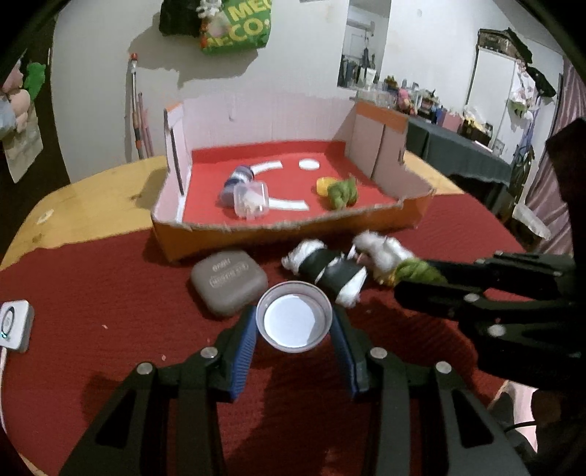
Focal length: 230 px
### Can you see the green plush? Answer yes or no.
Yes.

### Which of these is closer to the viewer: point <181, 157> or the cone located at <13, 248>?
Not visible.

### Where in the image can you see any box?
<293, 227>

